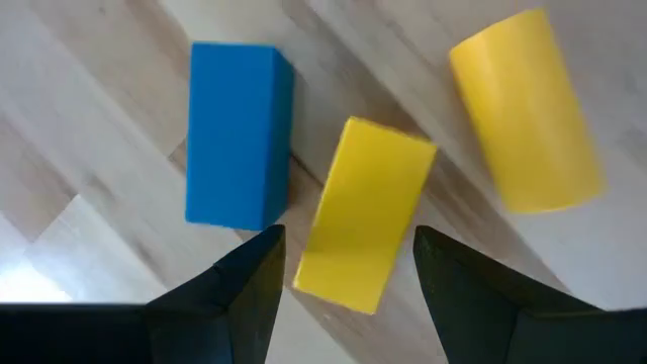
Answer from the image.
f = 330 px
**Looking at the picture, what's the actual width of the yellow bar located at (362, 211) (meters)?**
0.03

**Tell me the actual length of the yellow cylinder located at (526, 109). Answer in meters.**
0.06

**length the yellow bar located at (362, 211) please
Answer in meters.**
0.06

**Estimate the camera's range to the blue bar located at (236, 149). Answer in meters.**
0.11

